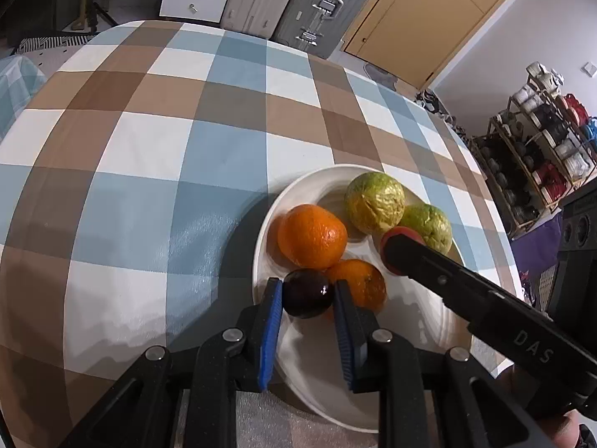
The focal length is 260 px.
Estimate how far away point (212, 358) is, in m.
0.07
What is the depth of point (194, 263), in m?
0.14
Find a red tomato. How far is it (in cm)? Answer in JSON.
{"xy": [396, 230], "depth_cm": 15.5}
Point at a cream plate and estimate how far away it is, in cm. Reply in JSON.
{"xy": [308, 355], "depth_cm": 13.6}
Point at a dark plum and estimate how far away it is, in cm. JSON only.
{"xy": [308, 289], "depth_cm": 12.0}
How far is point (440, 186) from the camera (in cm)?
31.3
